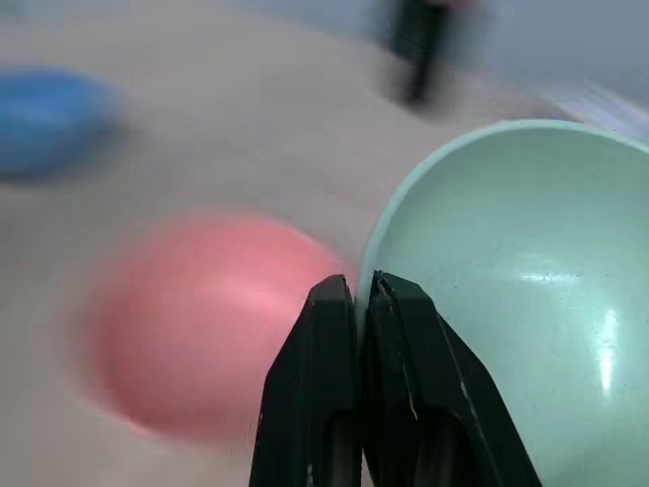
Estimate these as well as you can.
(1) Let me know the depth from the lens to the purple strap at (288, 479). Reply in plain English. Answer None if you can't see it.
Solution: None
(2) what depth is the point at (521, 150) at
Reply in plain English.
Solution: From the lens, the point at (521, 150) is about 116 mm away.
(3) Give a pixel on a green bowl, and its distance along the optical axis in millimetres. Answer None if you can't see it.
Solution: (517, 304), 127 mm
